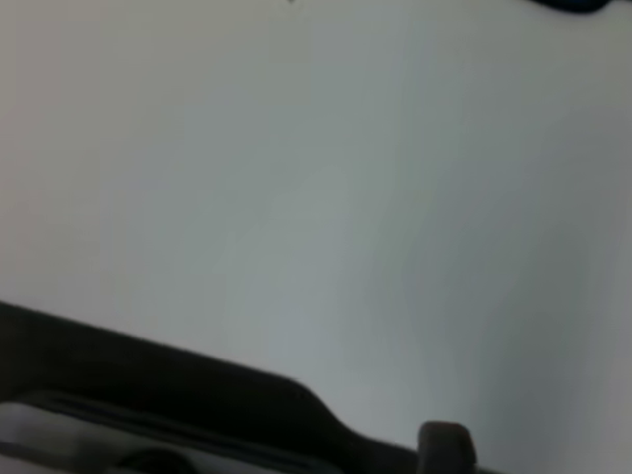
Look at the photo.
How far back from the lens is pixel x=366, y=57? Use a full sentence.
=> Along the camera's viewing axis, pixel x=366, y=57 is 52.2 cm out.
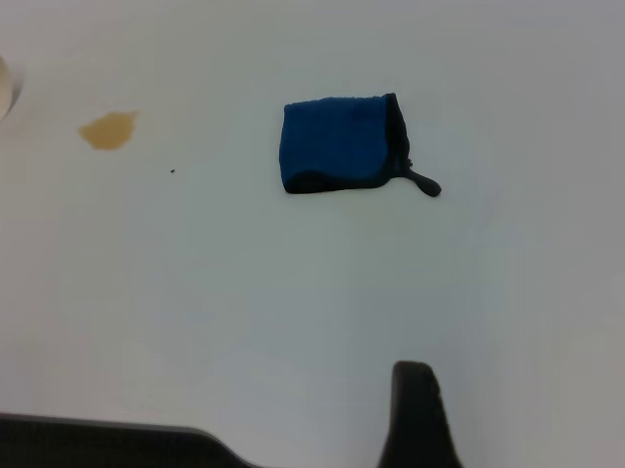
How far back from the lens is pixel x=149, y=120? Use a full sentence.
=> Along the camera's viewing axis, pixel x=149, y=120 is 63.8 cm out.
